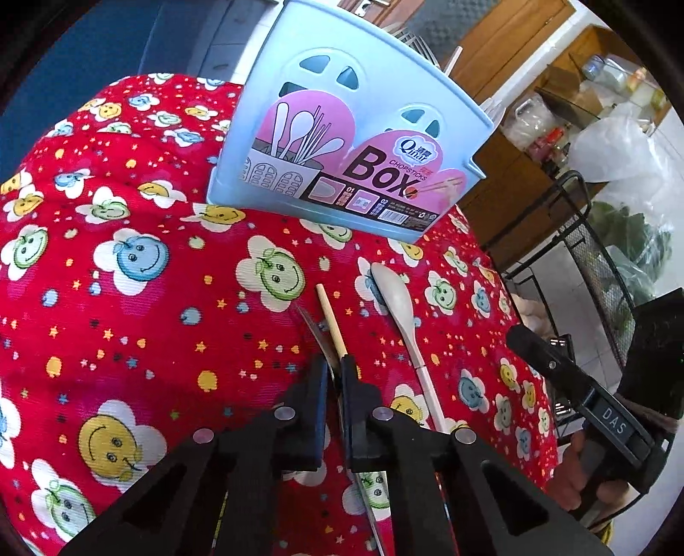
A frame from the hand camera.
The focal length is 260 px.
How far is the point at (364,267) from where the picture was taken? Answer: About 17.9 cm
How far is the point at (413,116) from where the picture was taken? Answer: About 11.9 cm
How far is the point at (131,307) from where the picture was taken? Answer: About 8.9 cm
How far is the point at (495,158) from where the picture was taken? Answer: About 87.1 cm
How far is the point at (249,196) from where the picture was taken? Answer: About 15.0 cm
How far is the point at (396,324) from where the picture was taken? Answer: About 17.1 cm
